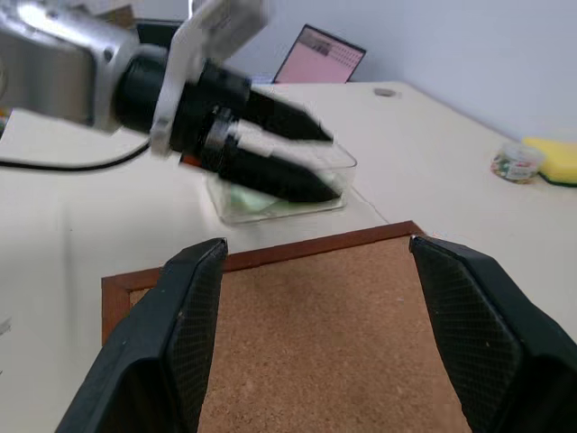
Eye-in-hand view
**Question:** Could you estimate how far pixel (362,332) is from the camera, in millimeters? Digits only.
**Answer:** 259

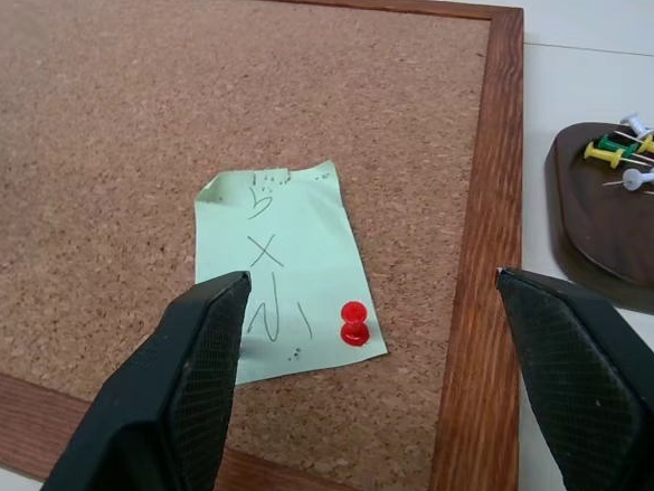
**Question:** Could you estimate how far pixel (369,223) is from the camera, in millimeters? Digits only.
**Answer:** 151

